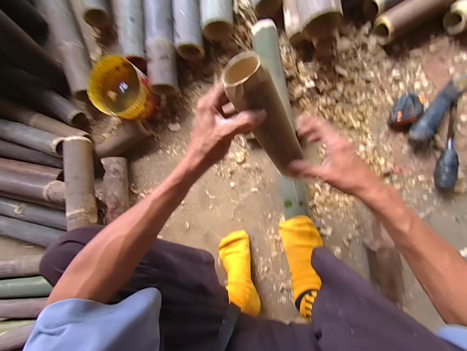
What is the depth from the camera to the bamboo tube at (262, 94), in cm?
30.0
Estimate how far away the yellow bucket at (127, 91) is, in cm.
58.5
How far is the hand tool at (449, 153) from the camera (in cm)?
48.7
